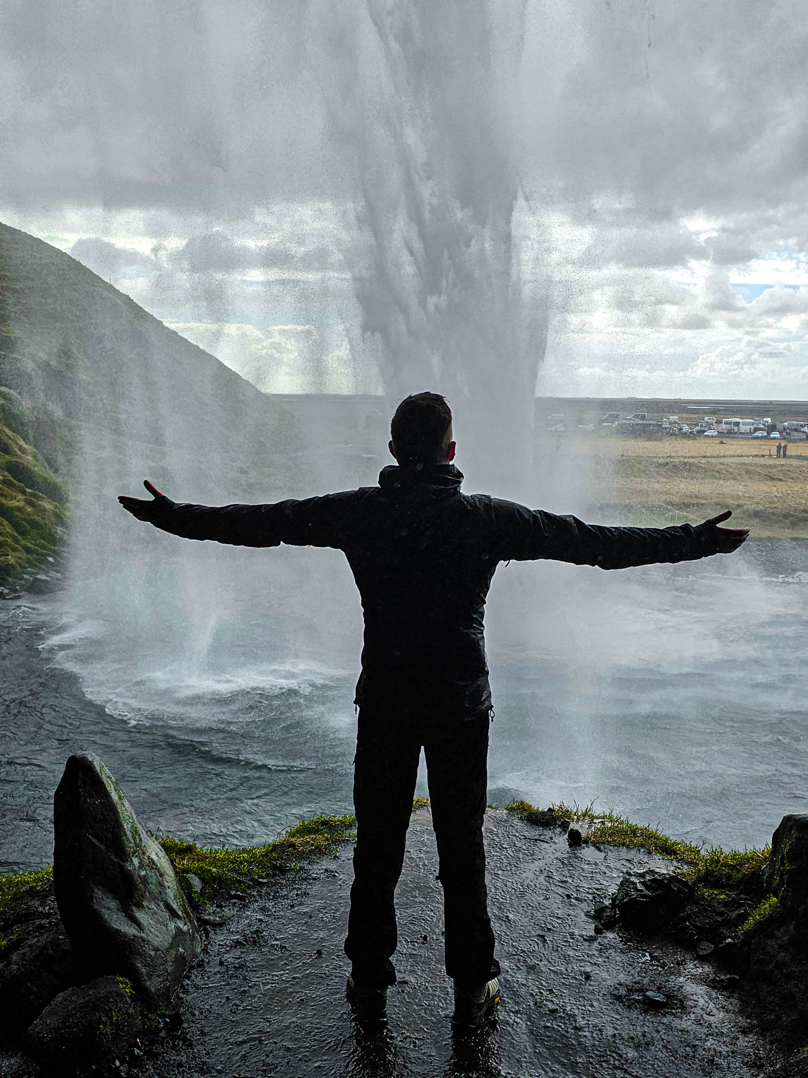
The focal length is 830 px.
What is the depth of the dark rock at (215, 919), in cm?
578.9
